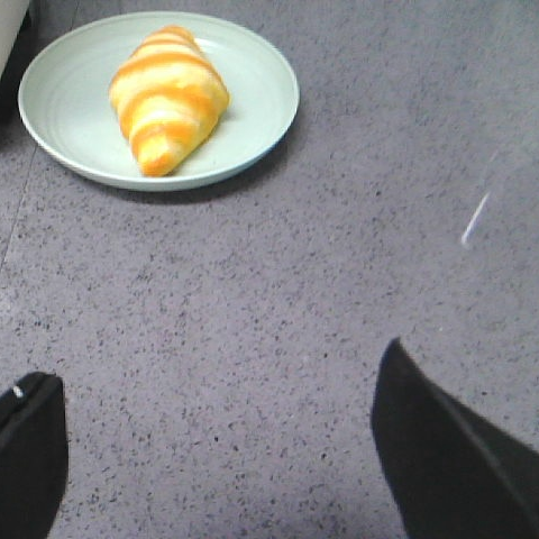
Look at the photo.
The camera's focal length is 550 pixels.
the bread camera range (meters):
0.362
planar end effector move to the bread (meters):
0.030 left, 0.044 up
